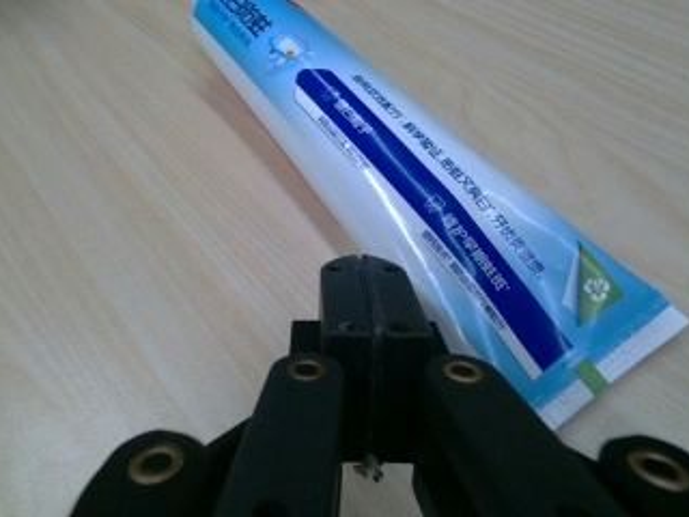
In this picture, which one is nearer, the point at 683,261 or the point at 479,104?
the point at 683,261

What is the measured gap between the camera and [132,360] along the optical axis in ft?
0.44

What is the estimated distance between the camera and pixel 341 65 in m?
0.15

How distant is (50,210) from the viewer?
0.17 meters

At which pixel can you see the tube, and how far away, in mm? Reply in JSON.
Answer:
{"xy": [416, 184], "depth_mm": 129}

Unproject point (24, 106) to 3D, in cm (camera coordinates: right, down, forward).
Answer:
(-14.5, -6.9, 20.1)

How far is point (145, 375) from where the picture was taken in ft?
0.43

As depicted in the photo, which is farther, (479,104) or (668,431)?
(479,104)

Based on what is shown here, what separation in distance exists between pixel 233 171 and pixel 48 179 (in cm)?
7.6

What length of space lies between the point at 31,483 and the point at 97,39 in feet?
0.66

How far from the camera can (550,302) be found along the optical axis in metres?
0.12

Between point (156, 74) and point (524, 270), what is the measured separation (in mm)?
175

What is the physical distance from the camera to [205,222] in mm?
157

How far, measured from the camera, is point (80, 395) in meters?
0.13

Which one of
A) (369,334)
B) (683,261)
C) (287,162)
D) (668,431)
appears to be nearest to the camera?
(369,334)

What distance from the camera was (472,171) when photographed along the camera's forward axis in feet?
0.43

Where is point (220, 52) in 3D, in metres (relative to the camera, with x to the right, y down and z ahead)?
(-0.044, -0.074, 0.164)

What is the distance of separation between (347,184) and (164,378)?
0.08m
